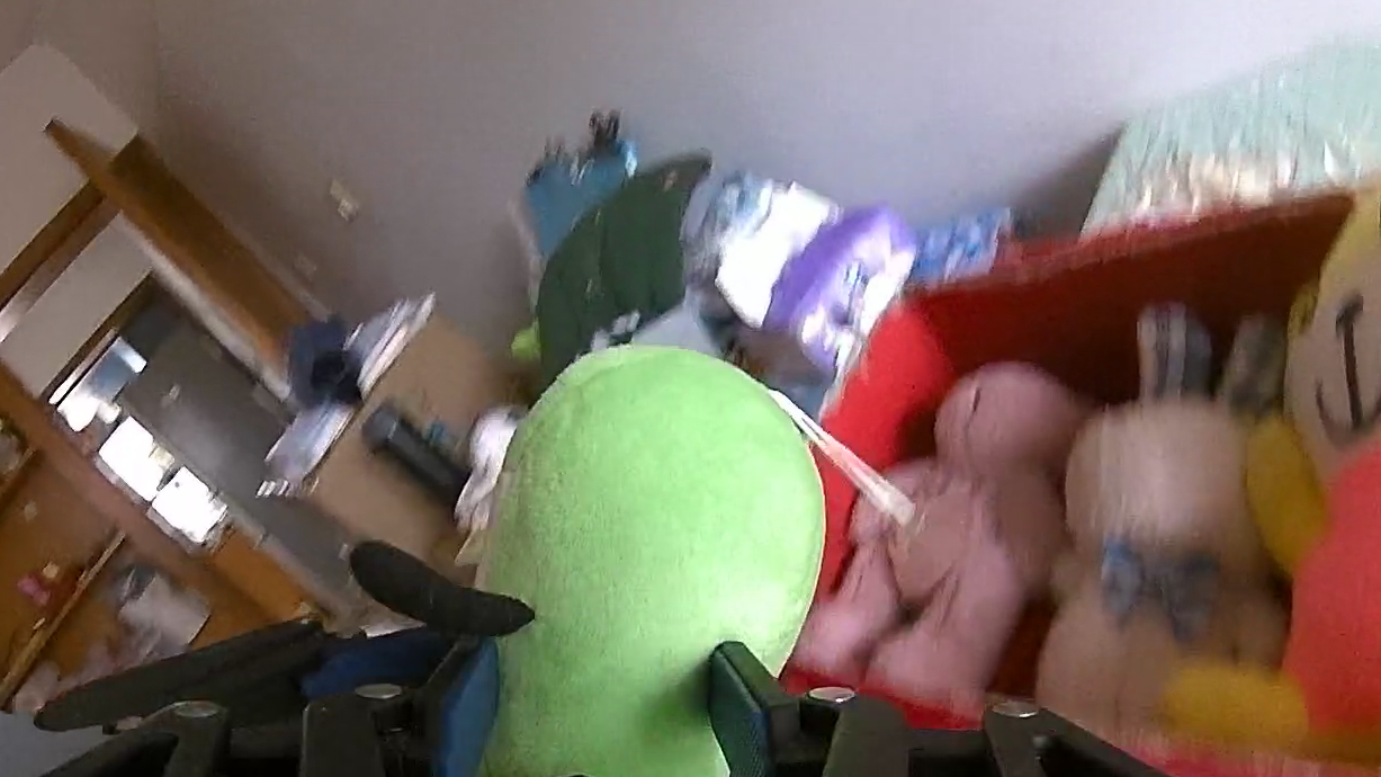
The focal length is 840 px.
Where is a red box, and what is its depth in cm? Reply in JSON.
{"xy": [1058, 295], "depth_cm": 28.6}
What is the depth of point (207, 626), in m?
2.368
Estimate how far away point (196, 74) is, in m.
1.579
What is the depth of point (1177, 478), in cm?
19.5
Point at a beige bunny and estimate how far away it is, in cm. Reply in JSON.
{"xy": [1159, 532], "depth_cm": 19.7}
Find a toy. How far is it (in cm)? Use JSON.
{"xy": [653, 577], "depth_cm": 13.0}
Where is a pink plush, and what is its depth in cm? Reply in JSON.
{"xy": [945, 509], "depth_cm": 29.6}
